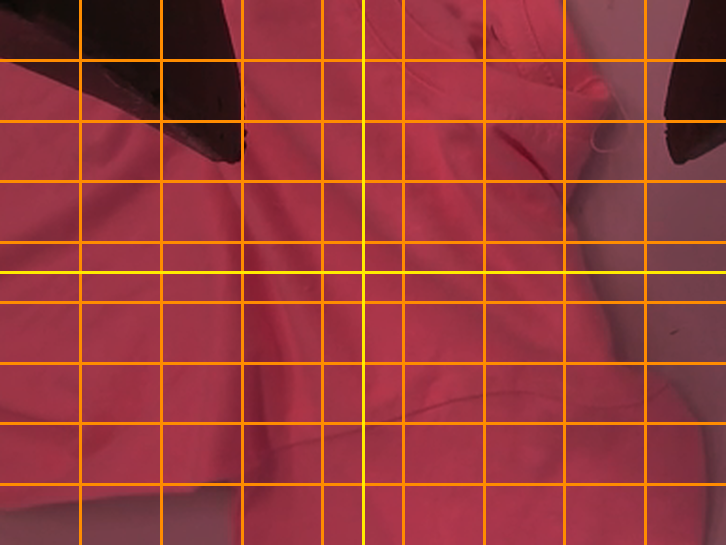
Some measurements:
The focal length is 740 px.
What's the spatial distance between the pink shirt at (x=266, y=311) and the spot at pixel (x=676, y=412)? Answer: 17.2 centimeters
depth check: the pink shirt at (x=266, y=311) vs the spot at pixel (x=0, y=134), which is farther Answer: the spot at pixel (x=0, y=134)
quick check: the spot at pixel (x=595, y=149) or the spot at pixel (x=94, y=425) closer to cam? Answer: the spot at pixel (x=595, y=149)
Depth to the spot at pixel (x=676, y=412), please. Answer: 25.0 centimeters
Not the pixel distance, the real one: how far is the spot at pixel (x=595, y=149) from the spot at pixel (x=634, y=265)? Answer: 4.4 centimeters
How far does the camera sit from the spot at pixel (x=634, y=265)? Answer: 25.5 centimeters
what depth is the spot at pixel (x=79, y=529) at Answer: 37.5 centimeters
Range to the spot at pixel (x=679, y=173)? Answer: 24.7 centimeters
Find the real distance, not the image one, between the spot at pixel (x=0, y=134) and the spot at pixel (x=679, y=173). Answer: 33.3 centimeters
